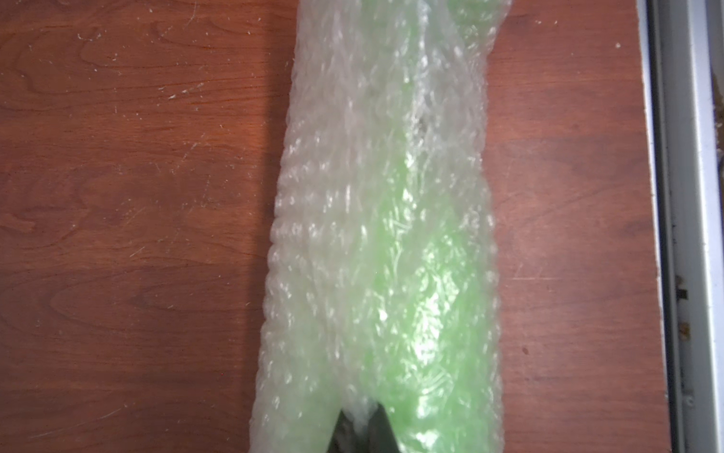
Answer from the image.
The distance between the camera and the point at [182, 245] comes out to 19 centimeters.
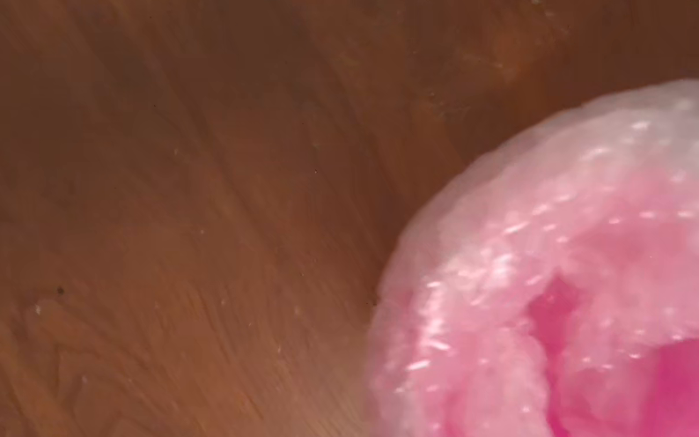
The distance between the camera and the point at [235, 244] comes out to 27 centimeters.
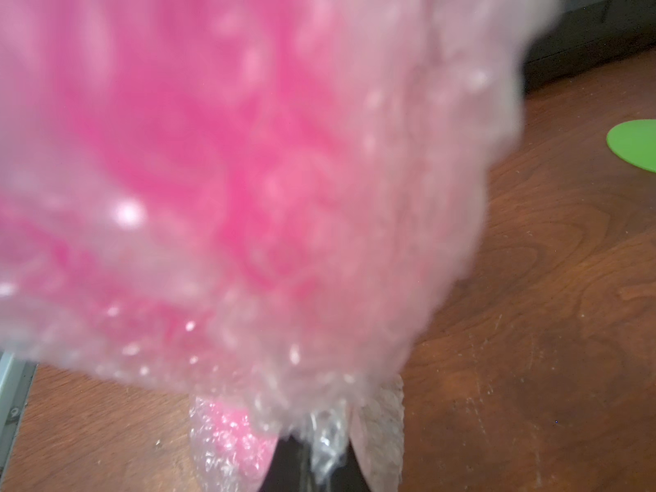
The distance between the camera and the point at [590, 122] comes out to 24 centimeters.
